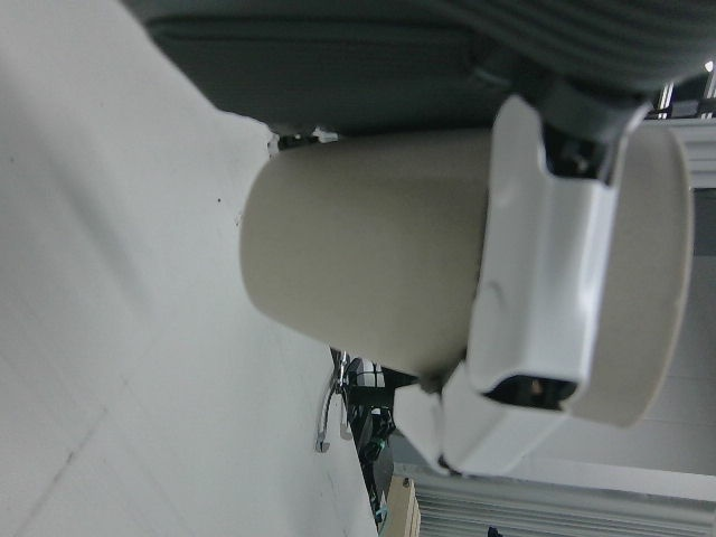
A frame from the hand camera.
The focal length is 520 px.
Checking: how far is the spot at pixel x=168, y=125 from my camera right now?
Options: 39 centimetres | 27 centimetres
39 centimetres
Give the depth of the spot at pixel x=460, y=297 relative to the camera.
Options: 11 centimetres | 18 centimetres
11 centimetres
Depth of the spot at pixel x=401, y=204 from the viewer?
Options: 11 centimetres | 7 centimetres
11 centimetres
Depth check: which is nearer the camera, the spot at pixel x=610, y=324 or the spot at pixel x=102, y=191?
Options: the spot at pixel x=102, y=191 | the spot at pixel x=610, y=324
the spot at pixel x=610, y=324
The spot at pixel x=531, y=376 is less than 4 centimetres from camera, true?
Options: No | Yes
No
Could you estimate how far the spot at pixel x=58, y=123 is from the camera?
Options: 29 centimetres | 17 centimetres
29 centimetres
